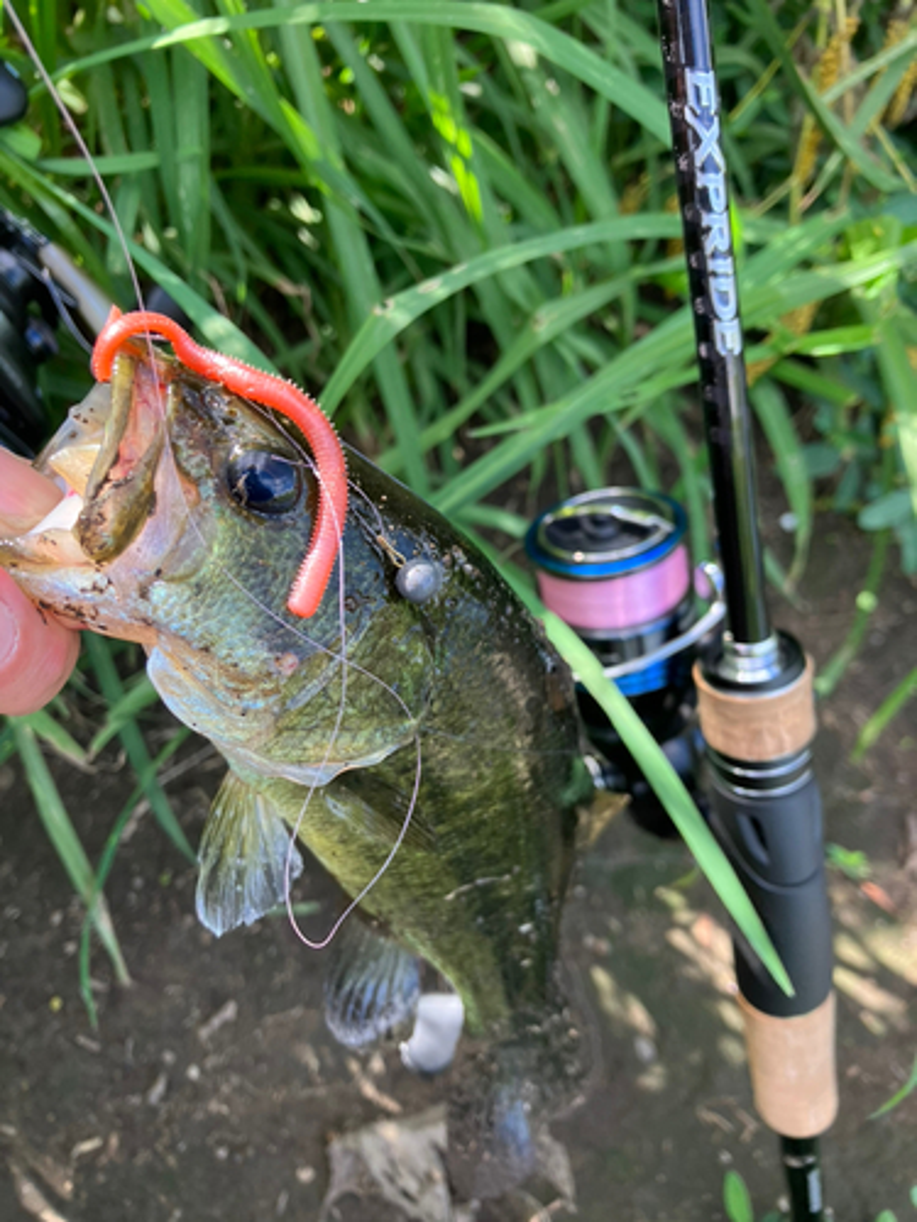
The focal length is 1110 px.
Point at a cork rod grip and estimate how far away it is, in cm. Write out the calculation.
Pixel: (793, 1069)
Endpoints: (783, 1020), (803, 1135)
Size in the image = sqrt((803 - 783)^2 + (1135 - 1020)^2) = 117 px
Real size: about 3.5 cm
Depth = focal length * real size / size in the image = 1110 * 3.5 / 117 = 33.2 cm
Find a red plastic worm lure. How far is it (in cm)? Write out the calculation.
Pixel: (267, 399)
Endpoints: (116, 306), (341, 534)
Size in the image = sqrt((341 - 116)^2 + (534 - 306)^2) = 320 px
Real size: about 6.2 cm
Depth = focal length * real size / size in the image = 1110 * 6.2 / 320 = 21.5 cm
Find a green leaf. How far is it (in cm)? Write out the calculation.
Pixel: (663, 783)
Endpoints: (517, 582), (791, 993)
Size in the image = sqrt((791 - 517)^2 + (993 - 582)^2) = 494 px
Real size: about 13.1 cm
Depth = focal length * real size / size in the image = 1110 * 13.1 / 494 = 29.4 cm
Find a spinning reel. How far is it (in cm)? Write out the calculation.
Pixel: (634, 626)
Endpoints: (607, 490), (673, 834)
Size in the image = sqrt((673 - 607)^2 + (834 - 490)^2) = 350 px
Real size: about 10.6 cm
Depth = focal length * real size / size in the image = 1110 * 10.6 / 350 = 33.6 cm
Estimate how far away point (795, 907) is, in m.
0.299
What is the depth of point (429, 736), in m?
0.266
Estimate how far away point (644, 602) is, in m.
0.327
